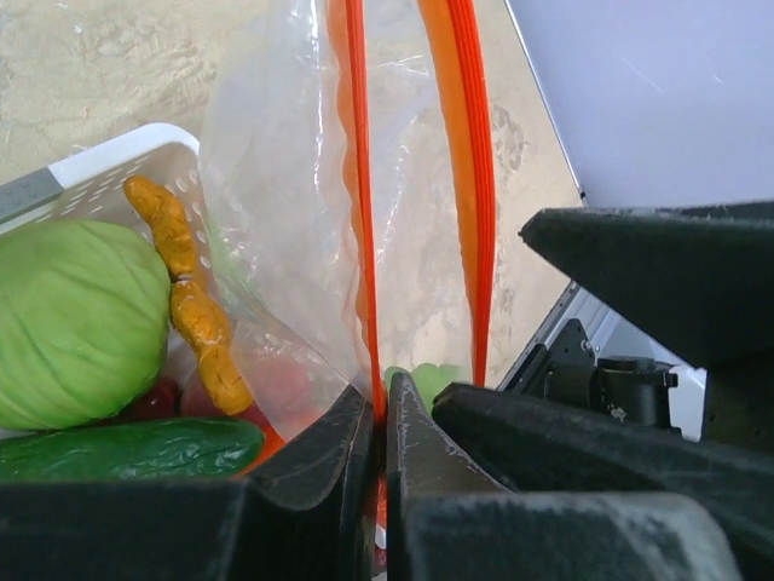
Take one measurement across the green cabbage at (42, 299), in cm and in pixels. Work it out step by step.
Real size ≈ 8.6 cm
Endpoints: (42, 223), (42, 429)
Apparent size = 429 - 223 = 206 px
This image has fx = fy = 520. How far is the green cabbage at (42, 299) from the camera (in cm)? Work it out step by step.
Distance from the camera = focal length × real size / apparent size = 520 × 8.6 / 206 = 21.7 cm
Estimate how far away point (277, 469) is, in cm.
7.8
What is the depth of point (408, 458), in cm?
8.3
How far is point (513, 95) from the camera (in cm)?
59.7
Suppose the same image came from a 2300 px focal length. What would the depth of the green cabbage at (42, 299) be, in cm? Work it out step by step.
Distance from the camera = focal length × real size / apparent size = 2300 × 8.6 / 206 = 96.0 cm
